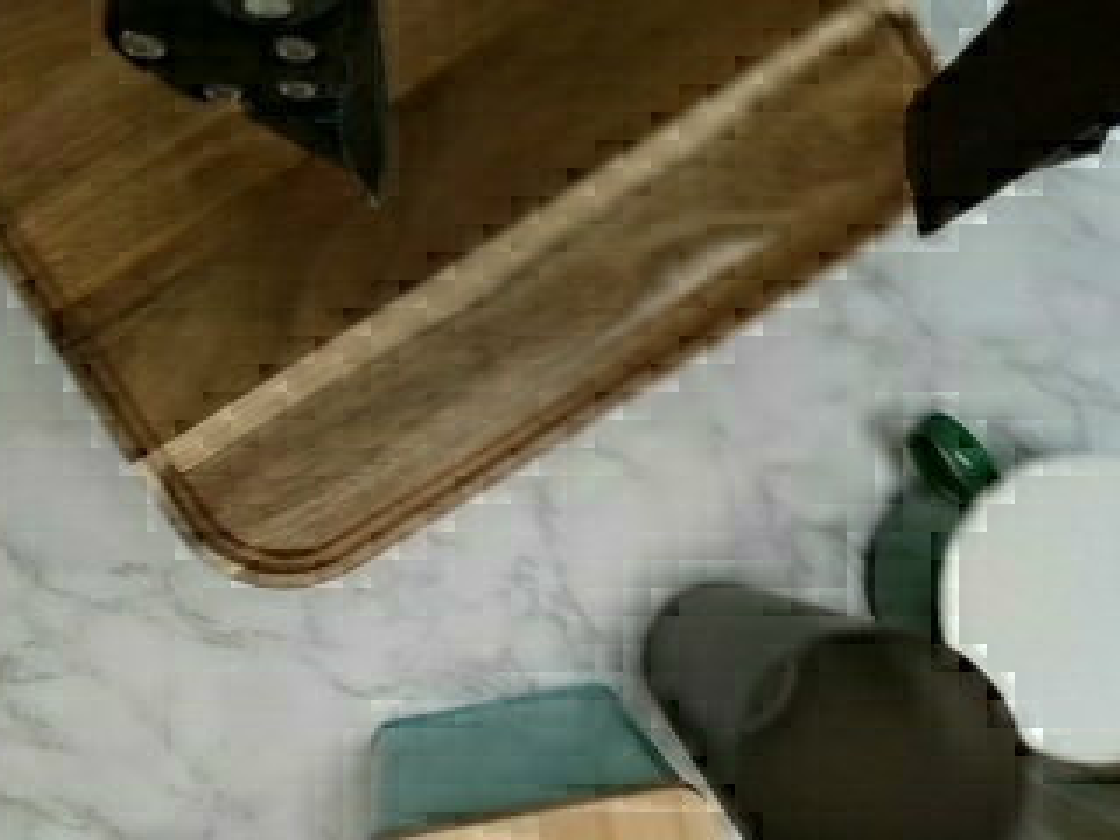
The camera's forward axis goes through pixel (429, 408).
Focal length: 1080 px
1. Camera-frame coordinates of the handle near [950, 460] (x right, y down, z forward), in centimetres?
(20.7, 2.0, 43.1)
